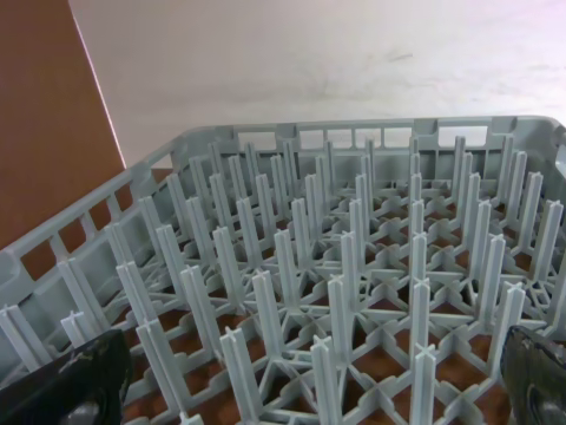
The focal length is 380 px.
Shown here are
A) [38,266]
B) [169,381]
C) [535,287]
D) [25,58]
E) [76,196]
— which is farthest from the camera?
[76,196]

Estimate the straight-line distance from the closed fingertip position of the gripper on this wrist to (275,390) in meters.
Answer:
0.20

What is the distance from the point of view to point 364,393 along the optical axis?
260 mm

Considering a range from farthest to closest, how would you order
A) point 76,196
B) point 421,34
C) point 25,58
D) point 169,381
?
point 76,196 → point 25,58 → point 421,34 → point 169,381

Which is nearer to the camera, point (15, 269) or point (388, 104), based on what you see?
point (15, 269)

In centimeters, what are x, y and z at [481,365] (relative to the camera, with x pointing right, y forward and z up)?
(14.1, 25.7, -10.9)

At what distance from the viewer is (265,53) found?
586 millimetres

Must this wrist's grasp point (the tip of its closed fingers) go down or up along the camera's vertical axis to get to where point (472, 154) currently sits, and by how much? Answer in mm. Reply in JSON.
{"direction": "up", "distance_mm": 111}

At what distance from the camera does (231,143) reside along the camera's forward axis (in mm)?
580

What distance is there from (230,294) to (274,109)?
36.1cm

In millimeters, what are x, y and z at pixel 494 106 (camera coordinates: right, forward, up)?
(302, 517, 151)

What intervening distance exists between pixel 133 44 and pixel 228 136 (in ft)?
0.78

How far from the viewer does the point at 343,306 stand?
273 mm

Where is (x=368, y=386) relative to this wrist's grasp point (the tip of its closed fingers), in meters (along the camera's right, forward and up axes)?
(0.051, 0.164, -0.086)

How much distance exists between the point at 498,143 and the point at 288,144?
27.9cm

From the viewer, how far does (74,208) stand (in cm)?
39.5

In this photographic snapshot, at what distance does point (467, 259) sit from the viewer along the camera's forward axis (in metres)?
0.37

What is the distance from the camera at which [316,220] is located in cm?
43.4

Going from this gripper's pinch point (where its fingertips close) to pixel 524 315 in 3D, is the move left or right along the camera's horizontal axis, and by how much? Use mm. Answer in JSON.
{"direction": "right", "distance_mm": 190}

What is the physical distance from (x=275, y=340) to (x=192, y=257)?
0.19 m

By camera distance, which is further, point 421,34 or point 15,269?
point 421,34

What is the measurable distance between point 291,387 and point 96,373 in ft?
0.68

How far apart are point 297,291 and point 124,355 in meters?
0.25

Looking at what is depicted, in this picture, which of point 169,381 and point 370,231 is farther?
point 370,231

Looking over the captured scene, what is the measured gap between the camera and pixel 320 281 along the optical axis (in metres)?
0.37

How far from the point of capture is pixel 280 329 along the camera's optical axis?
0.29 m

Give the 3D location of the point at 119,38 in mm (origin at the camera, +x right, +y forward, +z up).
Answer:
(-265, 651, 284)
